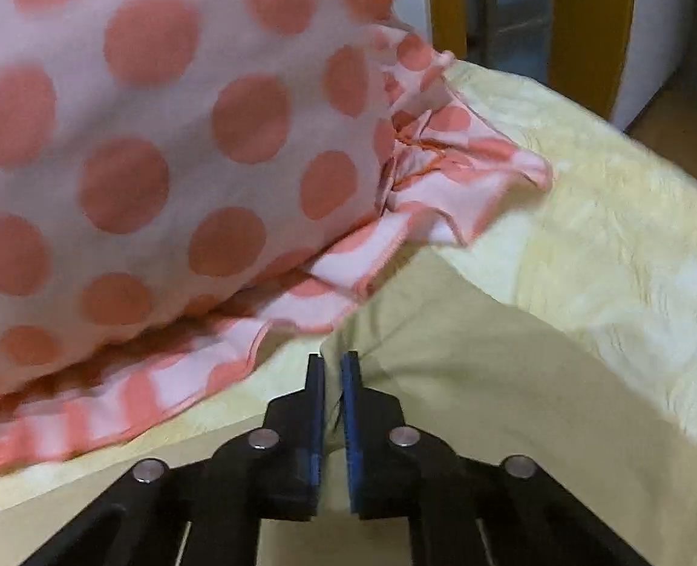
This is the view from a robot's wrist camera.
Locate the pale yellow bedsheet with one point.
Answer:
(637, 253)
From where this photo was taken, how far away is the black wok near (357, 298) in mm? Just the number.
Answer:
No black wok in view
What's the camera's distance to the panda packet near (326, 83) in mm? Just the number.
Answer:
Not in this picture
